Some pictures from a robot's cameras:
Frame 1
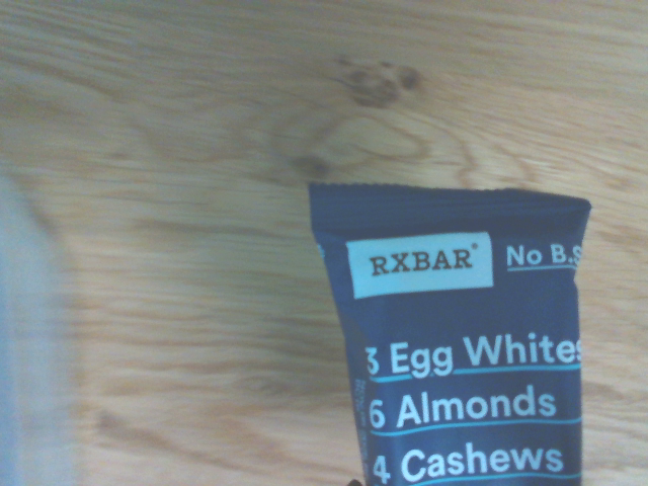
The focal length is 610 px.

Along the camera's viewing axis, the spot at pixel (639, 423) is 22.0 centimeters out.
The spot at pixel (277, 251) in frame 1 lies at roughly 21.8 centimeters from the camera.
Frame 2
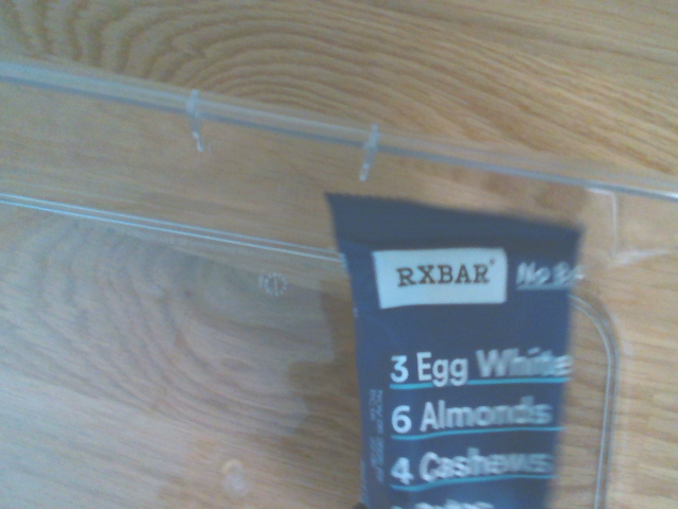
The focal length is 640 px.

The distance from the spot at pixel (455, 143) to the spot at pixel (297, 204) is 6.0 centimeters.
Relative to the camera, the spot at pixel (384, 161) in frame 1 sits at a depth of 22.1 centimeters.
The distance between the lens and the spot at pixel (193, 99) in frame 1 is 21.8 centimeters.
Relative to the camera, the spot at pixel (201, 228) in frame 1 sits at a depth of 21.7 centimeters.
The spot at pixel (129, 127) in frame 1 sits 21.7 centimeters from the camera.
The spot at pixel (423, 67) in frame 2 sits 22.9 centimeters from the camera.
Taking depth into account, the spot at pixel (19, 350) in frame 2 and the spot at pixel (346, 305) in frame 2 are 10.8 centimeters apart.
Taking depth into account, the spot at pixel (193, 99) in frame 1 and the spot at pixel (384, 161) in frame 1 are 7.1 centimeters apart.
